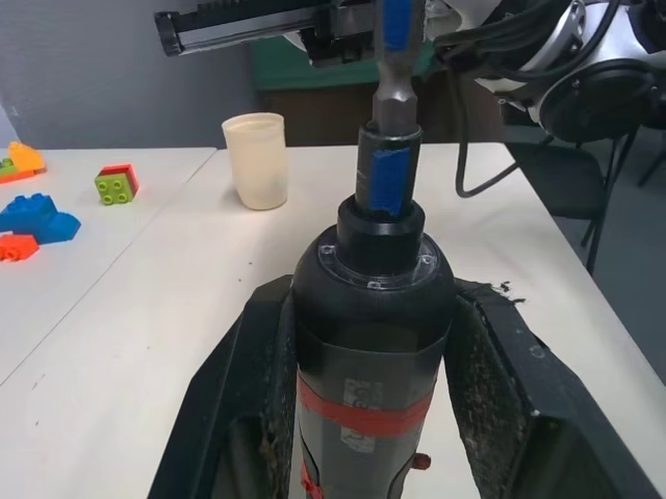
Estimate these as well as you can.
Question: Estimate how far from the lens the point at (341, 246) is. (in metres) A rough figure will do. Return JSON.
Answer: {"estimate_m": 0.07}

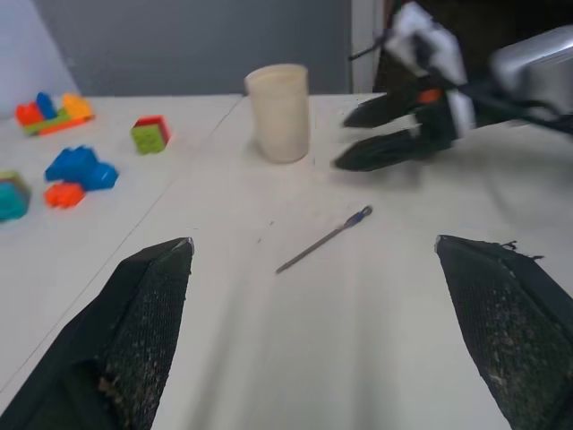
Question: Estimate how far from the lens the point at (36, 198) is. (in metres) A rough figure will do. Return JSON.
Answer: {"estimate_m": 0.40}

